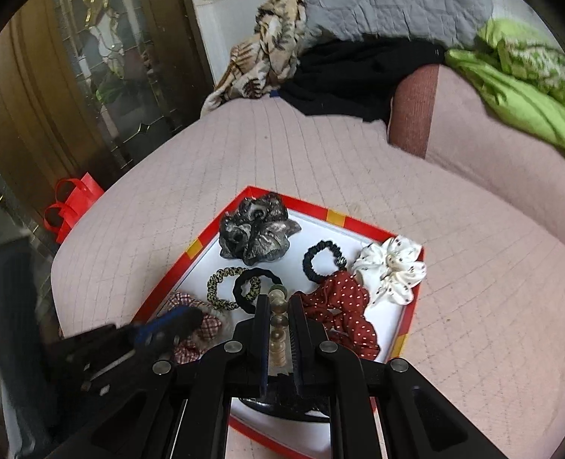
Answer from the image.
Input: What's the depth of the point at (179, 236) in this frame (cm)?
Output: ~33.2 cm
